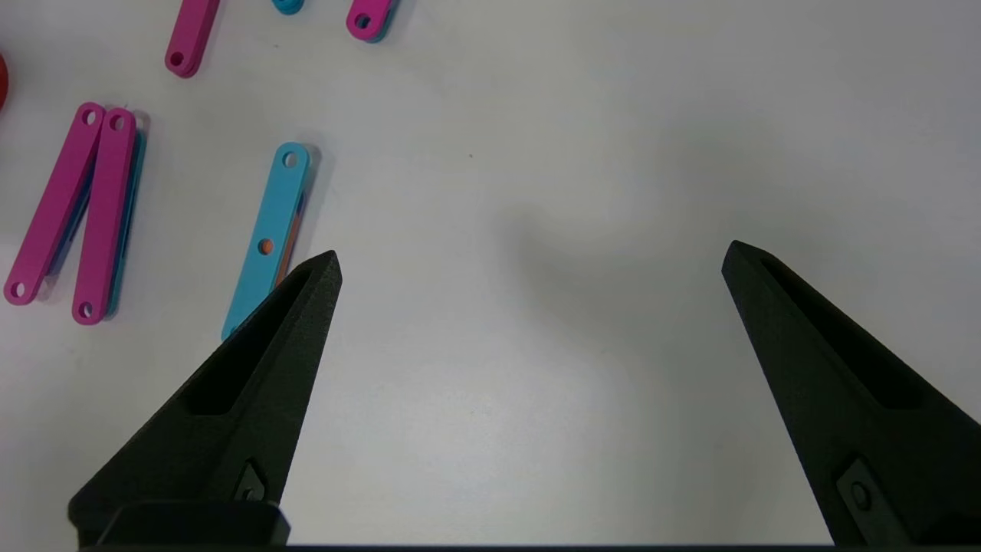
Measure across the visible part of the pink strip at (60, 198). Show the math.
Real span ≈ 12.9 cm
Edges: (17, 304), (99, 105)
Apparent span = √((99 − 17)² + (304 − 105)²) = 215 px
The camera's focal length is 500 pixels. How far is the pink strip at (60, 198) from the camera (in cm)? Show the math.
Distance = focal length × real span / apparent span = 500 × 12.9 / 215 = 30.0 cm
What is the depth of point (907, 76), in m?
0.24
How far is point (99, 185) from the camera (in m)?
0.29
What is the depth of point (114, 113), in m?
0.29
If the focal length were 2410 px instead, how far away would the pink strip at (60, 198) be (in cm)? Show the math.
Distance = focal length × real span / apparent span = 2410 × 12.9 / 215 = 144.6 cm
